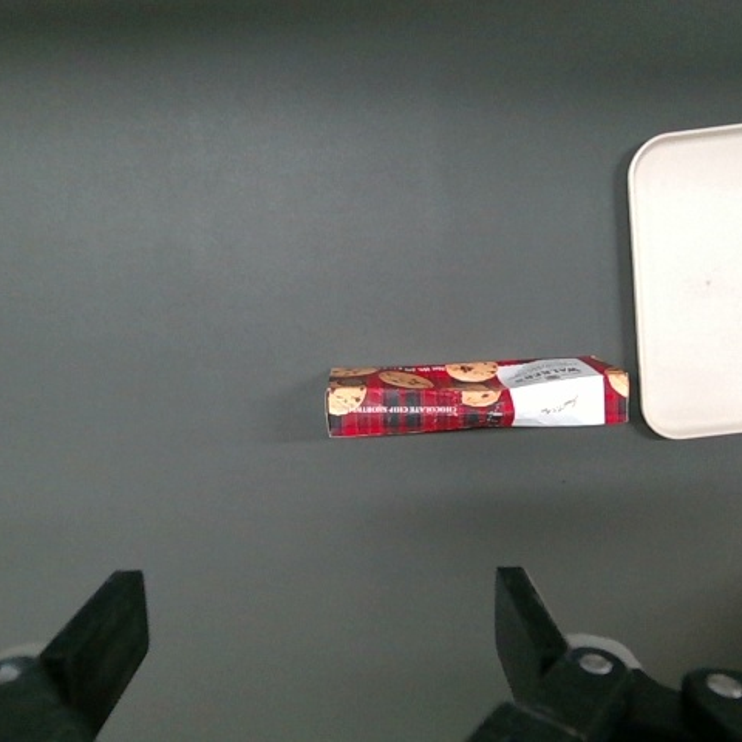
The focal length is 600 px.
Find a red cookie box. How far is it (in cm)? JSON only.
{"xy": [535, 393], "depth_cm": 46.1}
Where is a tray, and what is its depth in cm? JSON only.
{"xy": [738, 207], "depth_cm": 51.5}
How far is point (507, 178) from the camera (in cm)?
51.9
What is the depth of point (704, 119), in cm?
50.8
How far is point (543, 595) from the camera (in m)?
0.57
